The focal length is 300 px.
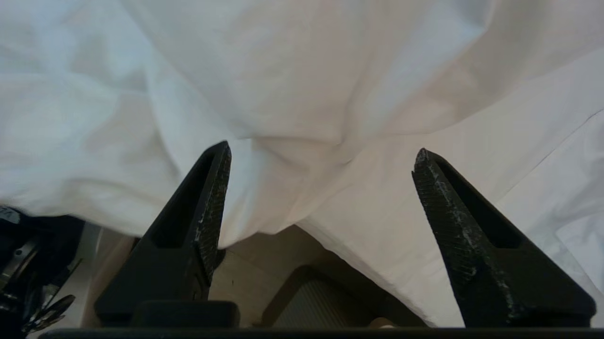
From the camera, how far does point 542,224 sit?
35.4 centimetres

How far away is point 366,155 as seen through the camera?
29.0 cm

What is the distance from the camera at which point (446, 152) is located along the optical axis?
303mm

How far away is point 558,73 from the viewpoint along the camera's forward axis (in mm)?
304
